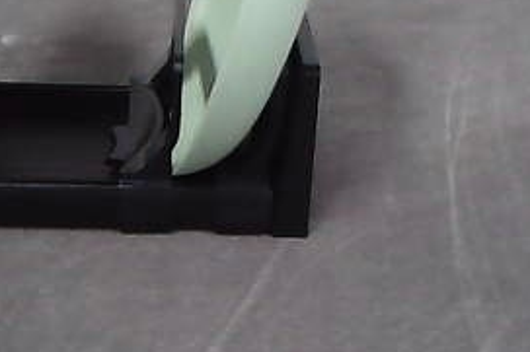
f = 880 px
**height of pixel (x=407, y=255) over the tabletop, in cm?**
It's 0.0 cm up.

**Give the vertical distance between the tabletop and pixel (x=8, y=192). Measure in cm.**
Its height is 1.6 cm.

